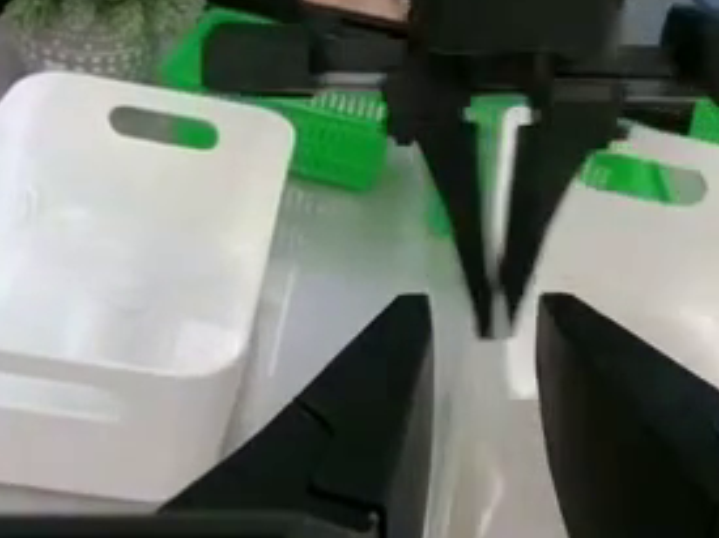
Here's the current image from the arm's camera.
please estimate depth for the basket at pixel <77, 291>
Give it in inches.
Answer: 17.1 inches
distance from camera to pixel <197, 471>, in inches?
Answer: 13.5 inches
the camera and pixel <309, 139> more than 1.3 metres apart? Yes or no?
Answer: no
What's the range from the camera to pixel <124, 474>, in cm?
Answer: 33.5 centimetres
